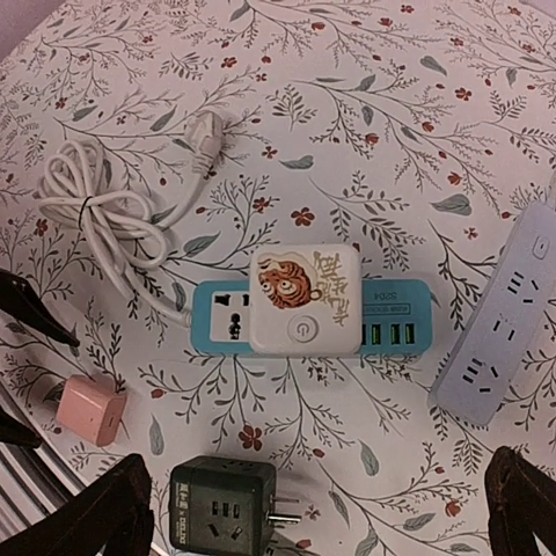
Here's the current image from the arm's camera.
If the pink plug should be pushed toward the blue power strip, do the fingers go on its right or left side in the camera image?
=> left
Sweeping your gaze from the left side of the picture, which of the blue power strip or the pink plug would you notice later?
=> the blue power strip
